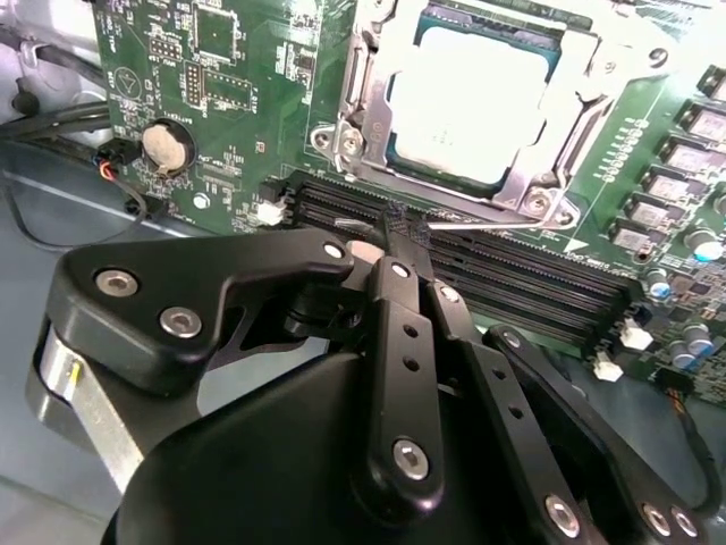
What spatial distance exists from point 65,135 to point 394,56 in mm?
183

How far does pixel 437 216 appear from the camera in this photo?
0.579ft

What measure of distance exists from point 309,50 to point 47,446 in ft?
0.490

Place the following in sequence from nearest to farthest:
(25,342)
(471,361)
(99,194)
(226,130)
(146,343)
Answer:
(146,343) < (471,361) < (25,342) < (226,130) < (99,194)

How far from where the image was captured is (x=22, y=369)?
0.148 m

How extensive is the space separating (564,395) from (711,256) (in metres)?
0.089

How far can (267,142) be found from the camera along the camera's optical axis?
17.9 centimetres

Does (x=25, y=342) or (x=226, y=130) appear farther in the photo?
(x=226, y=130)

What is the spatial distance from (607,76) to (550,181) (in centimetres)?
3.6

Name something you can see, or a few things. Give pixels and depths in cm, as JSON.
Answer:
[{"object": "lowered cpu cover", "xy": [574, 112], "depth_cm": 13.7}, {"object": "thin locking lever", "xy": [500, 225], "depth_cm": 16.9}]

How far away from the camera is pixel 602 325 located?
7.01 inches

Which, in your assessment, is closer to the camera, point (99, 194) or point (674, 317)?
point (674, 317)

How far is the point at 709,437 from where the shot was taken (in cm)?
18.1

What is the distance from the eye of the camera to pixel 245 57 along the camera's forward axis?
0.528ft

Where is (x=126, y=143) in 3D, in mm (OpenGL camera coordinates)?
(-102, 55, -195)

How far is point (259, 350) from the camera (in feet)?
0.342

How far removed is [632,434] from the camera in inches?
6.90

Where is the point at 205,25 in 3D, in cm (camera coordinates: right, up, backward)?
(-5.5, 8.7, -15.8)
